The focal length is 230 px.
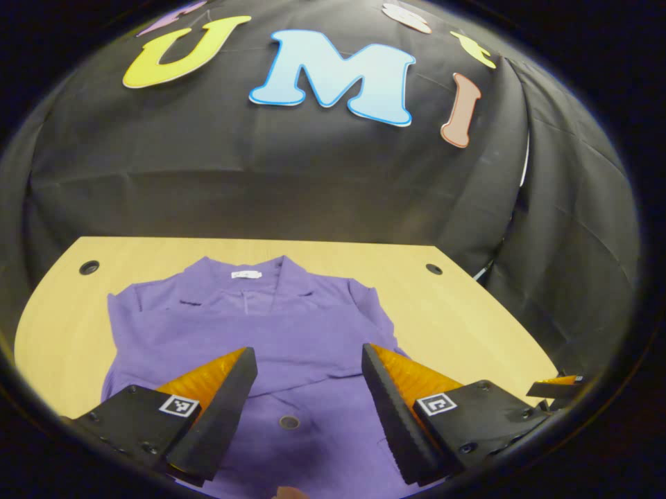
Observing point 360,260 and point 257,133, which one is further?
point 360,260

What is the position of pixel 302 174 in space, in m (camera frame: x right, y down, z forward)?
(-0.069, -0.201, 0.493)

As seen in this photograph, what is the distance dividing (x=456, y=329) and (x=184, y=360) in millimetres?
463

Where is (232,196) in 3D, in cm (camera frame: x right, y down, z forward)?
(-23.8, -14.6, 47.7)

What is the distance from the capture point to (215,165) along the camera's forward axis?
0.421 meters

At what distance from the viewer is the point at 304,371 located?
0.735 feet

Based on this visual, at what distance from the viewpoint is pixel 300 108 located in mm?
398

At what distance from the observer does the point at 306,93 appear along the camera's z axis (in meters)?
0.377

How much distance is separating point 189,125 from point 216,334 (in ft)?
1.607

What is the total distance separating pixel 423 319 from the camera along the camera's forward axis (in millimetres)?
385

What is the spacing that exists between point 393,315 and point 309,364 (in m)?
0.207

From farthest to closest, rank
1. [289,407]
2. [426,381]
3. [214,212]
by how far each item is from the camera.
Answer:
1. [214,212]
2. [289,407]
3. [426,381]

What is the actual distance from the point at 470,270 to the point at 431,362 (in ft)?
2.058

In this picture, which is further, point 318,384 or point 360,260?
point 360,260

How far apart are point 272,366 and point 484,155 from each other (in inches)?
32.64

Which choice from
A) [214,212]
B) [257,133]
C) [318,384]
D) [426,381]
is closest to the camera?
[426,381]

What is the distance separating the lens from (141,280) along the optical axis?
29.8 cm

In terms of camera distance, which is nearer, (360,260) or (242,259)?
(242,259)

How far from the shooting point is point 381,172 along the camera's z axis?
536mm

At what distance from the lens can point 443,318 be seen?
0.400 meters

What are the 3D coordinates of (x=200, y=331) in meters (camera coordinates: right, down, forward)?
(-0.163, 0.117, 0.222)

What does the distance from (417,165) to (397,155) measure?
0.074 metres

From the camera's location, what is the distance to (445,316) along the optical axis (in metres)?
0.407
